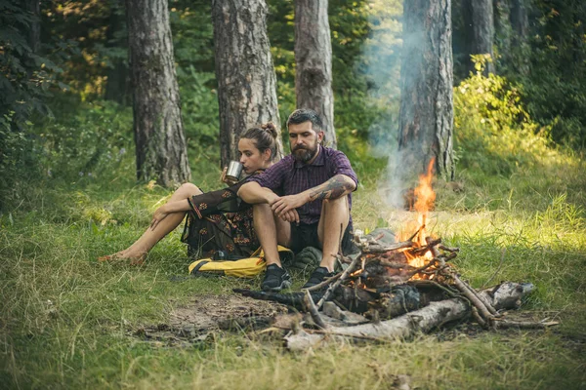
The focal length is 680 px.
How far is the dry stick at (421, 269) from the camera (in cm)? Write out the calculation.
Edge pixels: (408, 279), (435, 259)
Physical size: about 20.7 cm
Size in pixels = sqrt((435 - 408)^2 + (279 - 259)^2) = 34 px
Depth = focal length * physical size / size in pixels = 680 * 20.7 / 34 = 414.0 cm
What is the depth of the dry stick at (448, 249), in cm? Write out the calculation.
Edge pixels: (437, 247), (459, 251)
Physical size: about 14.0 cm
Size in pixels = sqrt((459 - 437)^2 + (251 - 247)^2) = 22 px
Depth = focal length * physical size / size in pixels = 680 * 14.0 / 22 = 432.7 cm
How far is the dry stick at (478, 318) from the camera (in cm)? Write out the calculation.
Edge pixels: (471, 307), (486, 327)
Physical size: about 15.2 cm
Size in pixels = sqrt((486 - 471)^2 + (327 - 307)^2) = 25 px
Depth = focal length * physical size / size in pixels = 680 * 15.2 / 25 = 413.4 cm
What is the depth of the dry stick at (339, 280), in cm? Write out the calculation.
Edge pixels: (361, 255), (316, 307)
Physical size: about 42.1 cm
Size in pixels = sqrt((361 - 316)^2 + (307 - 255)^2) = 69 px
Depth = focal length * physical size / size in pixels = 680 * 42.1 / 69 = 414.9 cm
